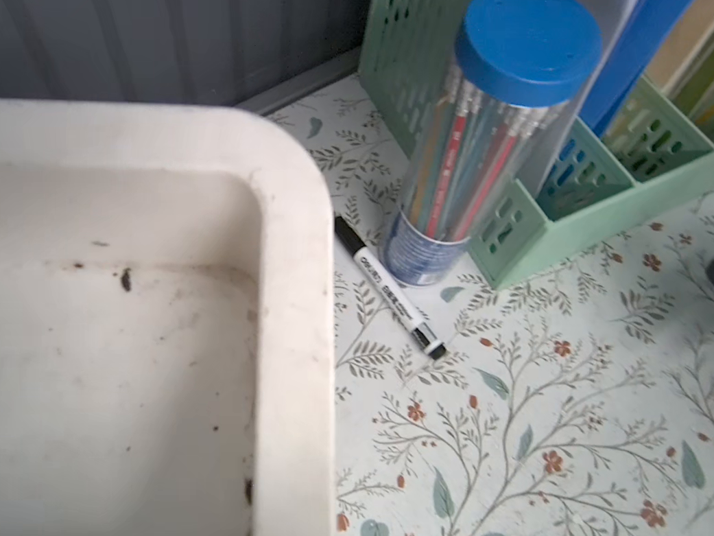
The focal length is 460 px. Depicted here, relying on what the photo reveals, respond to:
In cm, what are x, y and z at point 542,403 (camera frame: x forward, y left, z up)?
(38.3, -14.3, -10.2)

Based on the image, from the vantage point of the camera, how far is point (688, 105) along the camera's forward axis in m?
0.45

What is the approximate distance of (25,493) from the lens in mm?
90

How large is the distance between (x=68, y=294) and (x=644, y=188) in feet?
1.30

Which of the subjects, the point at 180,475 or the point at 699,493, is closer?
the point at 180,475

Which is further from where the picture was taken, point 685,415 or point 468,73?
point 685,415

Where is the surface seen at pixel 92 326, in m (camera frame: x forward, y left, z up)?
(0.108, 0.067, -0.014)

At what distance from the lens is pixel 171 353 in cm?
11.1

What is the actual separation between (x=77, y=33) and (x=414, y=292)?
33.1cm

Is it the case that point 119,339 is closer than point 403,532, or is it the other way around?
point 119,339

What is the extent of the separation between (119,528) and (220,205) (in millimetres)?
74

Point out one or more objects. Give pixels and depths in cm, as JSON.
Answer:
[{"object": "black marker", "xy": [393, 296], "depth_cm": 39.0}, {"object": "blue-capped pencil tube", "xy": [482, 143], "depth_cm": 28.0}, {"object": "tabletop", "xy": [554, 478], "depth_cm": 35.7}]

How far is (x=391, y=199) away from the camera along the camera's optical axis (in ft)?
1.49

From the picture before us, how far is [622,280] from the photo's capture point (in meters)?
0.45

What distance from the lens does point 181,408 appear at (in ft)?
0.35

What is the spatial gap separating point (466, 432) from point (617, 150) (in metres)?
0.28

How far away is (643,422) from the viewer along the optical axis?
39.1 centimetres

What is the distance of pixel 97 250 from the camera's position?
0.11m
